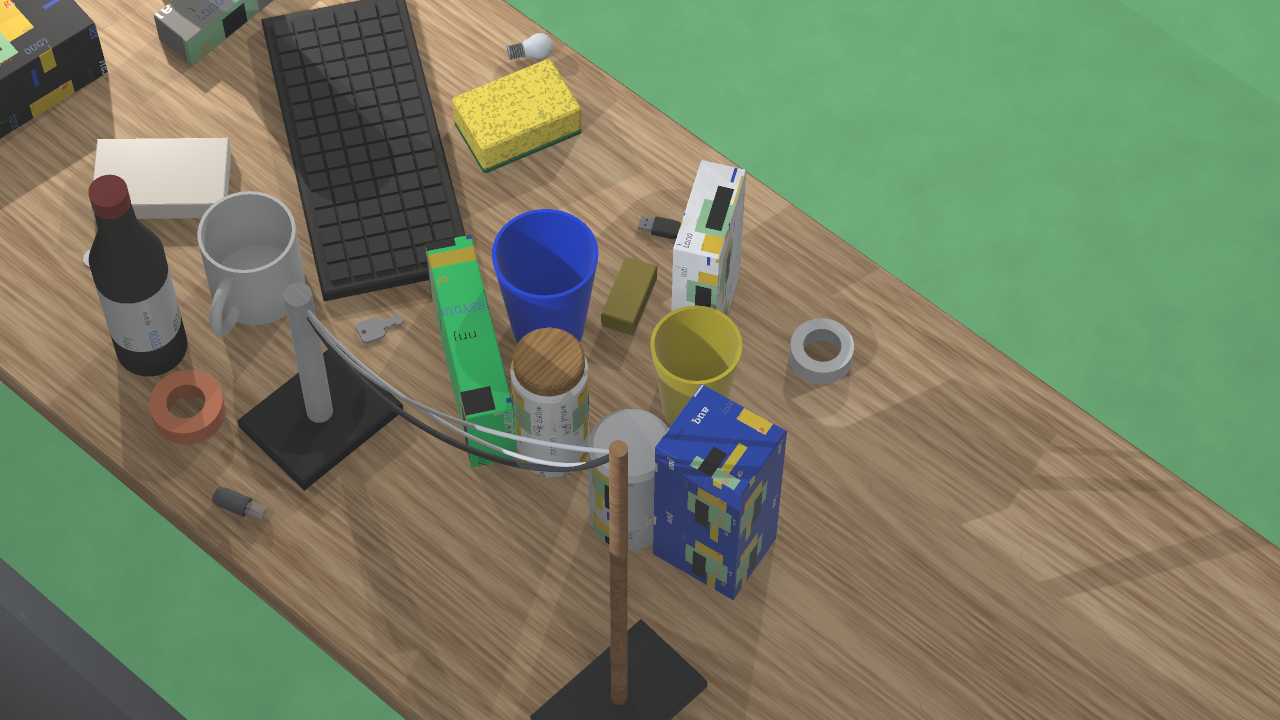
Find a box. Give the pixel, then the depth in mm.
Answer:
(470, 344), 2243 mm

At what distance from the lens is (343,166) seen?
2412 millimetres

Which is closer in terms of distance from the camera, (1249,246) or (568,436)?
(568,436)

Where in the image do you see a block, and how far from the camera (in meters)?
[629,296], 2.339 meters

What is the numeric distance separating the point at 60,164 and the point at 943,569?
84.6 cm

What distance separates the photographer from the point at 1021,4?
3322 millimetres

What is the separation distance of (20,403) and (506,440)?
96.6 centimetres

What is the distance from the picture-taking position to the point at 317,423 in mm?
2281

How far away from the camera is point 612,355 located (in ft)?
7.656

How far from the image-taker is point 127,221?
7.078 ft

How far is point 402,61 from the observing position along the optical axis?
97.16 inches

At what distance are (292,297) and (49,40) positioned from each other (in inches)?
17.14

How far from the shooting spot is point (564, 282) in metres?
2.337

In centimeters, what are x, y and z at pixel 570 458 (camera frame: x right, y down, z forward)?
(-5.6, 8.0, 224.9)

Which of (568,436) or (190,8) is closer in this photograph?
(568,436)

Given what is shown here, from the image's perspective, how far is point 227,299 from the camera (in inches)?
91.37

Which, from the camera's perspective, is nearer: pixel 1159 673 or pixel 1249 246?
pixel 1159 673

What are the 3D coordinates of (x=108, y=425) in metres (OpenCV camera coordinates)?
(-0.439, 0.054, 2.297)

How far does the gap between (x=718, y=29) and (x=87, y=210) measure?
3.587ft
